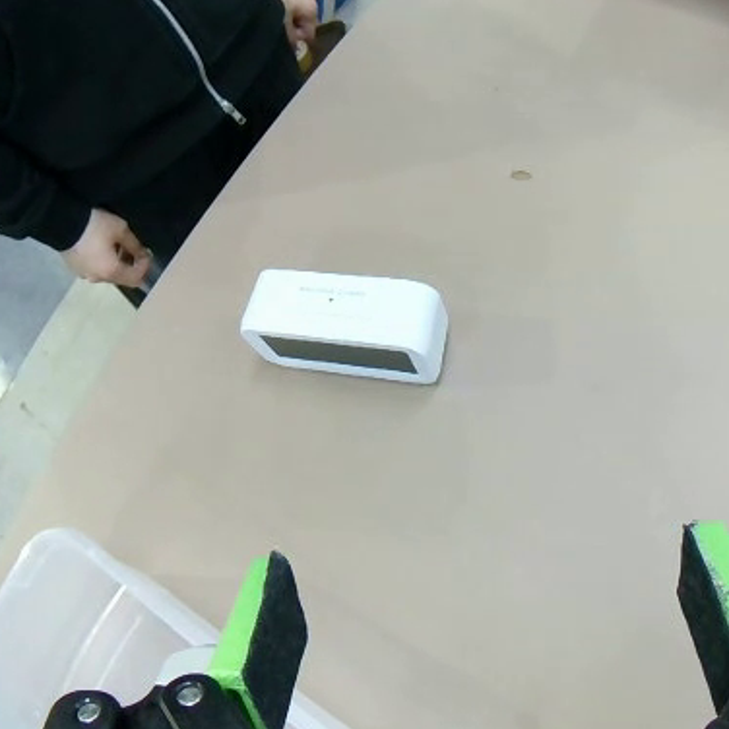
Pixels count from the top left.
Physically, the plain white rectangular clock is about 5.5 in in length.
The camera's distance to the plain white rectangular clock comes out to 17.7 in.
